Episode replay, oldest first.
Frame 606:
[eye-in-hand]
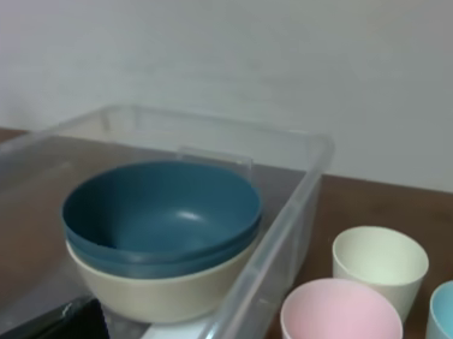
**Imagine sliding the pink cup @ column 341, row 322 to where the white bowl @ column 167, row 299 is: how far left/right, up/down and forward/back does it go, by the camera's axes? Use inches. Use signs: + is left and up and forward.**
+5.2, +0.6, +0.4

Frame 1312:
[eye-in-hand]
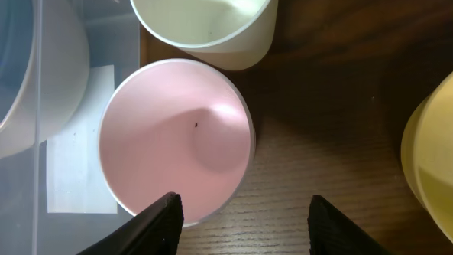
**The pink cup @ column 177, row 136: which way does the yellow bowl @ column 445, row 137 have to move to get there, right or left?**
left

